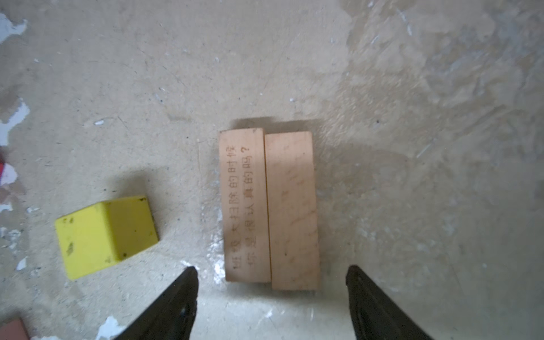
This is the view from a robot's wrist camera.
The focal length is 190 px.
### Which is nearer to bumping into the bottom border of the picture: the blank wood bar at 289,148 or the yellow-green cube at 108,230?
the yellow-green cube

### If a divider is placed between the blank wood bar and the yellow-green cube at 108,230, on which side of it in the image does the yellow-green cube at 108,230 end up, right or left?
left

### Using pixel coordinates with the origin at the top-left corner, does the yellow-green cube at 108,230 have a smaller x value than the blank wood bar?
yes

